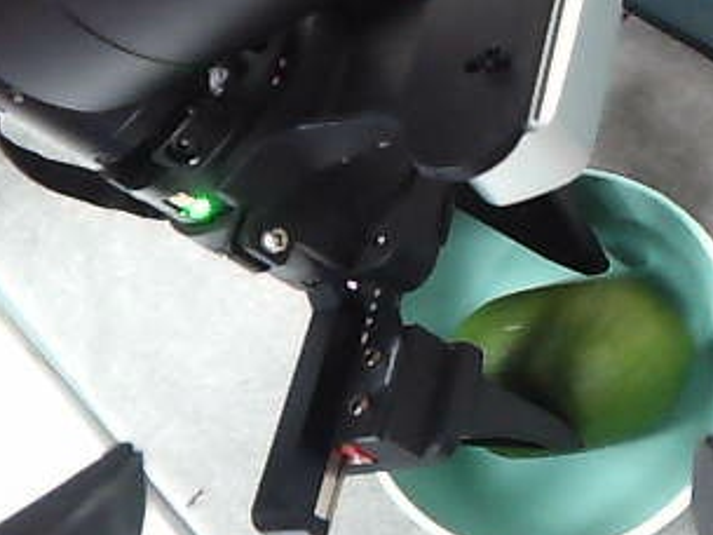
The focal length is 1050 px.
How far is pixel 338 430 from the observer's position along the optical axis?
25.2cm

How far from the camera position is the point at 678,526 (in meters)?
0.330

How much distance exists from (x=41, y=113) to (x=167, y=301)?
239mm

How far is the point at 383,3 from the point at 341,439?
0.330 feet

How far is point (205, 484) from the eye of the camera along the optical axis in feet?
1.338

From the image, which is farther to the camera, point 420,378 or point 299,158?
point 420,378

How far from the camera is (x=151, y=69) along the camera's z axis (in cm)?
19.0

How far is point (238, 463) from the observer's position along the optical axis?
15.93 inches

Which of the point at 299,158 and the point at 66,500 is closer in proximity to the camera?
the point at 66,500

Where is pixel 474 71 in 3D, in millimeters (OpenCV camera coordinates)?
(22, -36, 193)

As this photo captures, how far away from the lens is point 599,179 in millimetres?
320

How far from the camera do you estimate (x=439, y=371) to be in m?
0.261

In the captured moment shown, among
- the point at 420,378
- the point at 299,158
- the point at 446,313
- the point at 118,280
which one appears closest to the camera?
the point at 299,158

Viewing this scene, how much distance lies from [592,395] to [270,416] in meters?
0.141

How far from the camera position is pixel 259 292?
42.8 cm

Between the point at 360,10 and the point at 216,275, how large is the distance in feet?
0.736

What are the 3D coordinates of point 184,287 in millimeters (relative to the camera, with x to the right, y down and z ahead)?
(-71, 8, 445)

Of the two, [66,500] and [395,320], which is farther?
[395,320]

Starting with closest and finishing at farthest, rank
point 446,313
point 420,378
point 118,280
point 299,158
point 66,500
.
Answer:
1. point 66,500
2. point 299,158
3. point 420,378
4. point 446,313
5. point 118,280

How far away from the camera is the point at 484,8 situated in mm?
195

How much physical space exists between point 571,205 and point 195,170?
13.8cm

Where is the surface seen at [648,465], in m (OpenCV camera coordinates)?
(0.090, 0.061, 0.326)

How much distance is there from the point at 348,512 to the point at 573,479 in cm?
8.5
